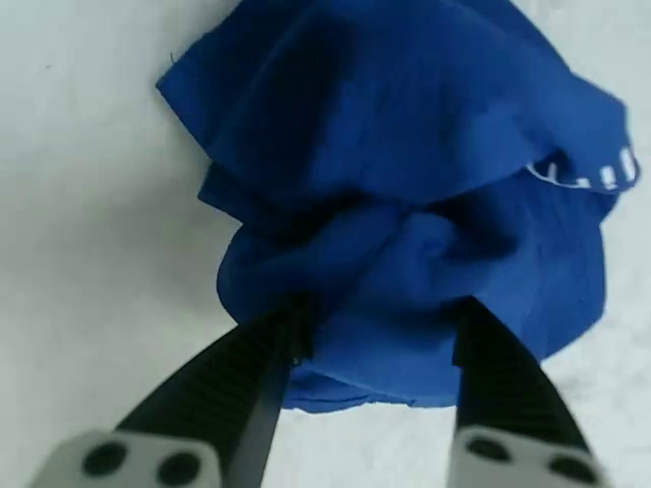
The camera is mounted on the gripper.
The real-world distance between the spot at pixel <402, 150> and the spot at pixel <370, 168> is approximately one centimetre.
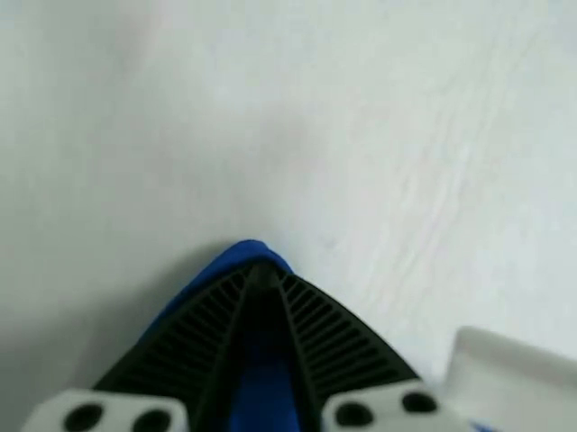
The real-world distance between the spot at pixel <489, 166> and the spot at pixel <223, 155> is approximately nine centimetres.
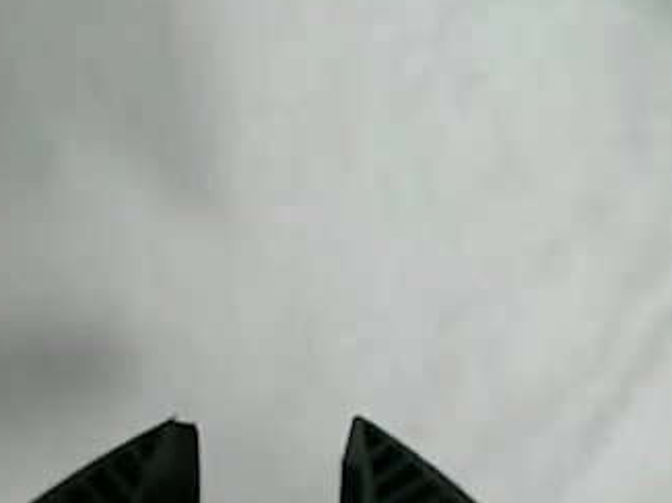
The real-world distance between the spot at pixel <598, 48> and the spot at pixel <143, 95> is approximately seven centimetres.
